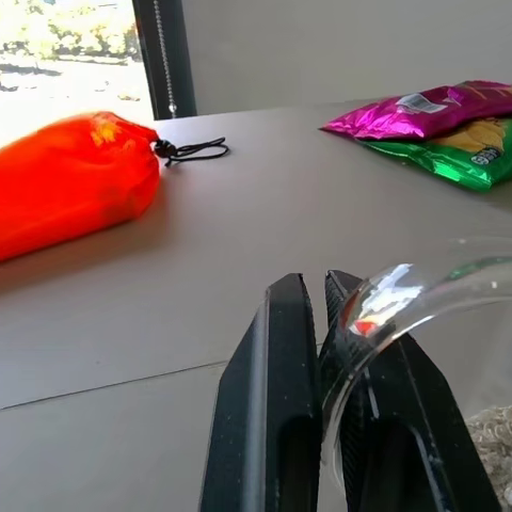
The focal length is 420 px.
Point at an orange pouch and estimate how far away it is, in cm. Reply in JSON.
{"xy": [80, 176], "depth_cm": 26.5}
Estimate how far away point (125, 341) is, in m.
0.199
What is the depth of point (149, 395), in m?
0.173
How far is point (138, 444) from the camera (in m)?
0.155
